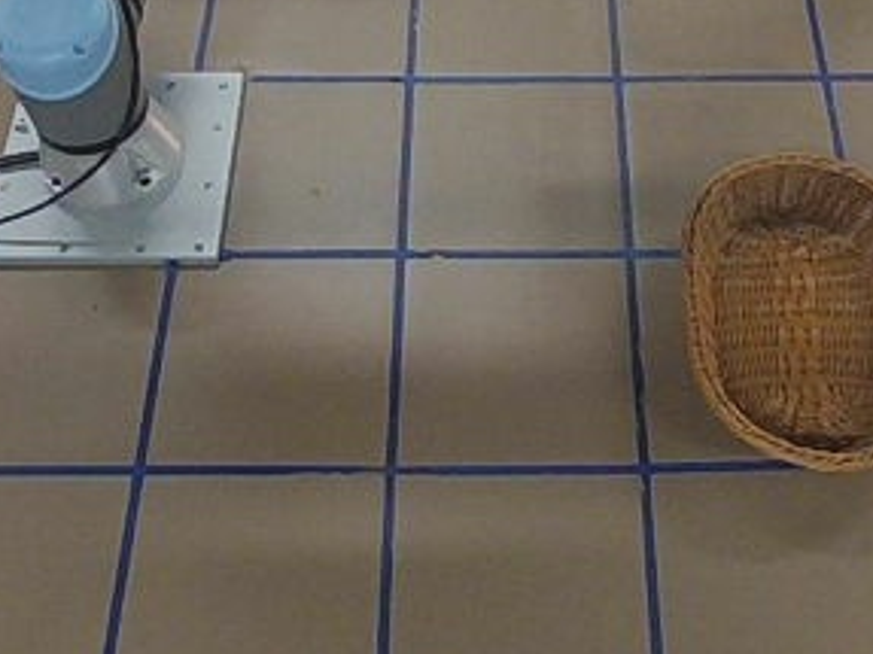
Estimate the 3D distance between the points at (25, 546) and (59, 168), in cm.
38.5
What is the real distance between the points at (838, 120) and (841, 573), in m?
0.52
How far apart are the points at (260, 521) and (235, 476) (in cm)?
5.4
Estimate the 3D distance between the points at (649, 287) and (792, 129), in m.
0.27
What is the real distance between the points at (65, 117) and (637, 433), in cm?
62.6
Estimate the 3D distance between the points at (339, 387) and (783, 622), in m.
0.47
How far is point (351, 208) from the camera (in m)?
1.21
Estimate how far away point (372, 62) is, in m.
1.31
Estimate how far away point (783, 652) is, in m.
0.98
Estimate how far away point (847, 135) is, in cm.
125.8
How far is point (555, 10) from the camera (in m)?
1.35
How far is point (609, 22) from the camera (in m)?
1.35
